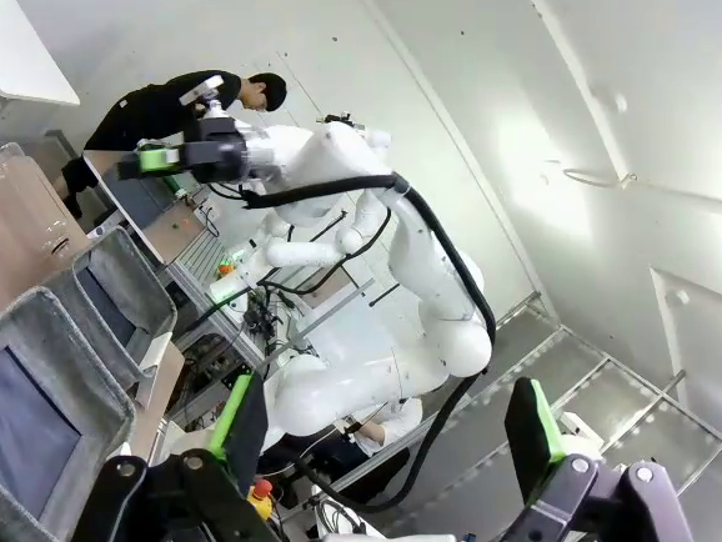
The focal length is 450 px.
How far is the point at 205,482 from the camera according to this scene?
0.085 metres

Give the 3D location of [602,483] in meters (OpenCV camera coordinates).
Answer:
(0.054, 0.047, 0.083)

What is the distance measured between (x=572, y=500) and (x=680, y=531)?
0.081 feet

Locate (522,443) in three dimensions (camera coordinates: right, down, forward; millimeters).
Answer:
(45, 48, 115)

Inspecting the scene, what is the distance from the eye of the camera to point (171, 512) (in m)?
0.087

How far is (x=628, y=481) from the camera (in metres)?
0.079

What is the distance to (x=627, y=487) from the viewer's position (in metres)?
0.078

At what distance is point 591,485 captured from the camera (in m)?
0.082

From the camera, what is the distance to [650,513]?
68 millimetres

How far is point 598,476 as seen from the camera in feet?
0.281

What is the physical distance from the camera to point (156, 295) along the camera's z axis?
637mm

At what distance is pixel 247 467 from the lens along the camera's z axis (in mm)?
114

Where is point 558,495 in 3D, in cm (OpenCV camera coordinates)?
(4.0, 4.5, 7.8)

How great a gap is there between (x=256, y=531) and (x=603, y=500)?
7.2cm
